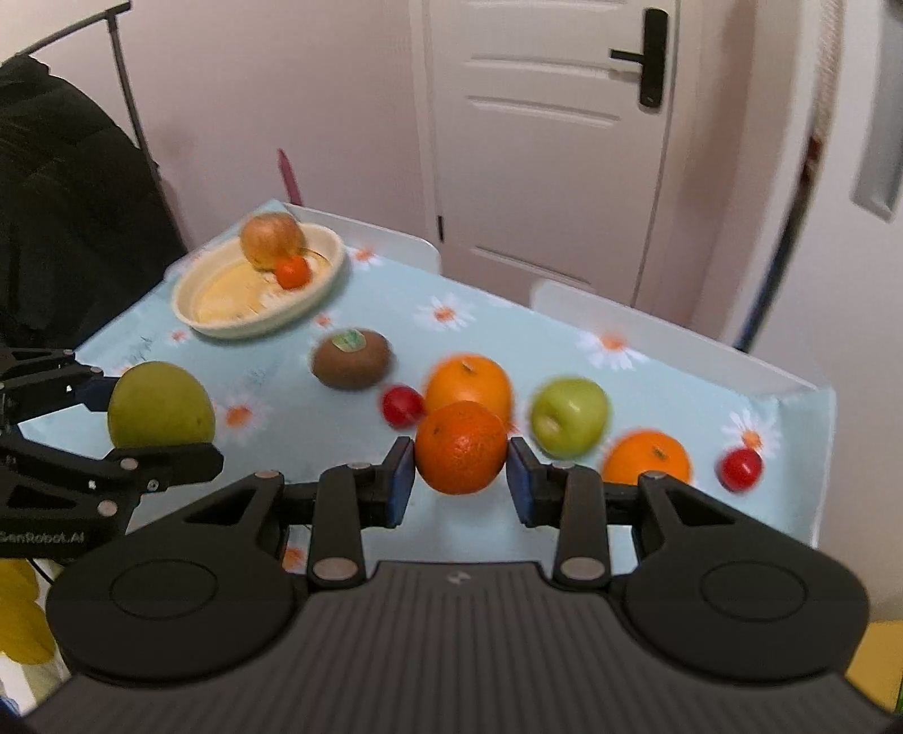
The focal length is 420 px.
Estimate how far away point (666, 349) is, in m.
0.321
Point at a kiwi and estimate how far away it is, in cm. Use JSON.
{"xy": [353, 358], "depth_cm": 30.6}
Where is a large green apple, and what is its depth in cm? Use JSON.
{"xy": [569, 414], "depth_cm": 25.0}
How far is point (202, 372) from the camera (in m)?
0.346
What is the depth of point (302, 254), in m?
0.478
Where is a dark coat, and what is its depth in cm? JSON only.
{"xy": [99, 263], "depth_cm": 50.6}
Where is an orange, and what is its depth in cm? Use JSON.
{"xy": [462, 442], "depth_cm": 13.1}
